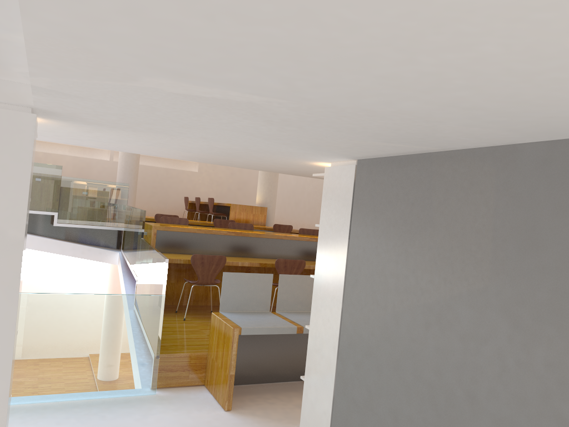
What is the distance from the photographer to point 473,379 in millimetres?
1945

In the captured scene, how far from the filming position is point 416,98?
4.43 ft

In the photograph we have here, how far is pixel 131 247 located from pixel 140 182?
579 cm

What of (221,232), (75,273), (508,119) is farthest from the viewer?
(75,273)

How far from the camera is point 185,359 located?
398cm

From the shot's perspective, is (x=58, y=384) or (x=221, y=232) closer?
(x=58, y=384)

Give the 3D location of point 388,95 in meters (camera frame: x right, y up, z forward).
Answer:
(0.28, 0.32, 1.34)

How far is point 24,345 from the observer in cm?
337

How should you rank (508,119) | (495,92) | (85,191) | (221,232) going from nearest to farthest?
(495,92), (508,119), (221,232), (85,191)

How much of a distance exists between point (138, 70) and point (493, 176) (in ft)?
4.54

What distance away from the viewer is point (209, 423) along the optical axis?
11.1ft

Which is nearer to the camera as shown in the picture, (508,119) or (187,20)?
(187,20)

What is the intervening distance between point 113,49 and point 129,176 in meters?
9.56

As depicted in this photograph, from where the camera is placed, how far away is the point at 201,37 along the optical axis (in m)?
1.03

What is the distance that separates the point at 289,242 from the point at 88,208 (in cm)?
384

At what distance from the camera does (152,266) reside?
4477 mm

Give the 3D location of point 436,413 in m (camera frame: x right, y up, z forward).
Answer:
(0.65, -0.86, 2.10)

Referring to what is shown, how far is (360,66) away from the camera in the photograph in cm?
112

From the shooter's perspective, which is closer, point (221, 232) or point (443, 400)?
point (443, 400)

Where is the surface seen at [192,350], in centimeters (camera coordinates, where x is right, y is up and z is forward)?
(-76, -113, 408)

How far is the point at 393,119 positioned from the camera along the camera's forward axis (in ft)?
5.39

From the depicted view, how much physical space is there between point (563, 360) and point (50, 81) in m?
1.90

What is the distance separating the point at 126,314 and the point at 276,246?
118 inches
